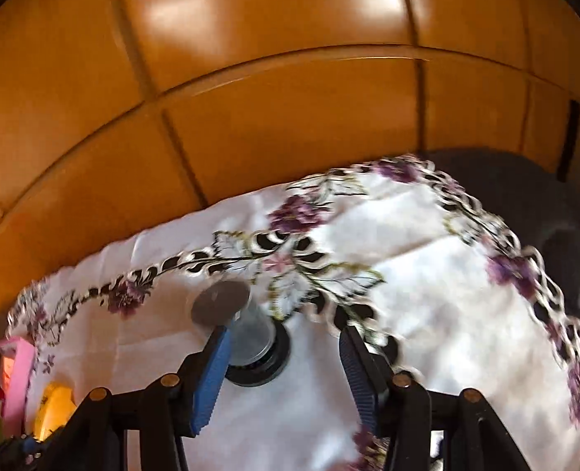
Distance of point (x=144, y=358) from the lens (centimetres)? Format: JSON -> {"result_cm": 17.3}
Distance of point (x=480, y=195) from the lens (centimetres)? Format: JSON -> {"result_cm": 23.6}
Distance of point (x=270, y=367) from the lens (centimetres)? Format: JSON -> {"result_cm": 14.5}
